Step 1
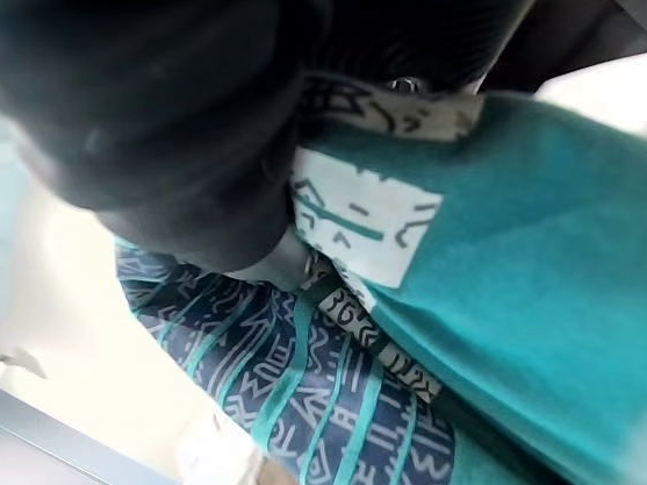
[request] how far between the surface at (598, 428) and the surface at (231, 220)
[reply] 93 millimetres
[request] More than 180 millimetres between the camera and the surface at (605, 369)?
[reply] no
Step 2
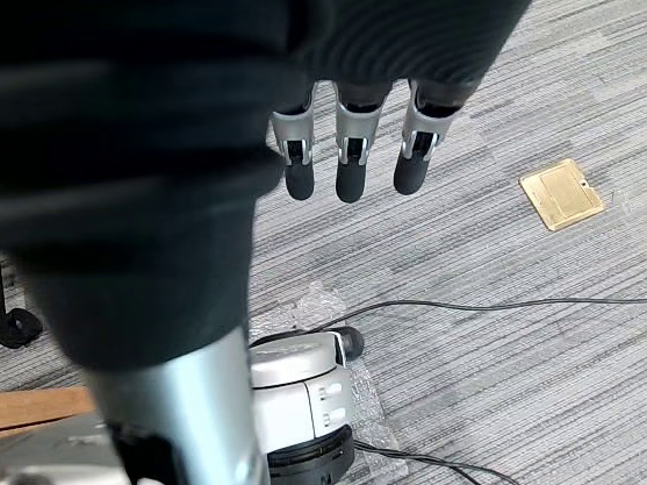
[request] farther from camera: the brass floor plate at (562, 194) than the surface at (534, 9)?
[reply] no
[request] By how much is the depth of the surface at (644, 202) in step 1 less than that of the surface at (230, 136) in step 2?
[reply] 21 millimetres
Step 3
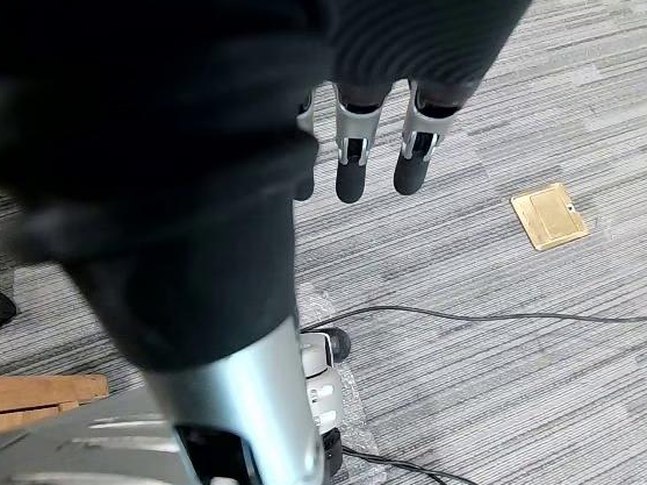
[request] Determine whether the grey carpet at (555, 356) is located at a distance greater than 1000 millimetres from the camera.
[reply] no
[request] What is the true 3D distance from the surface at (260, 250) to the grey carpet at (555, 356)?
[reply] 753 millimetres
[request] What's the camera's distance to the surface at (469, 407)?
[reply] 619 millimetres
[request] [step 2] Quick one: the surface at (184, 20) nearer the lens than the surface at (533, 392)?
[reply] yes
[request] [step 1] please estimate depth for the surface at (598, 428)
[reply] 75 millimetres
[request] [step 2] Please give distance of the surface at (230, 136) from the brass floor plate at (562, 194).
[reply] 814 millimetres
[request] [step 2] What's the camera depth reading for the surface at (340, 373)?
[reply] 302 millimetres
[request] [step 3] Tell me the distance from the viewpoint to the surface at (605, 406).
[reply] 631 millimetres
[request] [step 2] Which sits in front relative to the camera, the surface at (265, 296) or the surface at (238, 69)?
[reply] the surface at (238, 69)
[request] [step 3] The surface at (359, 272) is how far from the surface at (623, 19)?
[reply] 960 millimetres
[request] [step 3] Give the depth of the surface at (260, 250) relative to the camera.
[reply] 87 millimetres
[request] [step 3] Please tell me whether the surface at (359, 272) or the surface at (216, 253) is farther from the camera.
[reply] the surface at (359, 272)
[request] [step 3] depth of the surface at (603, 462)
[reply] 600 millimetres
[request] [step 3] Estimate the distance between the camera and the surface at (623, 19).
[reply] 927 millimetres
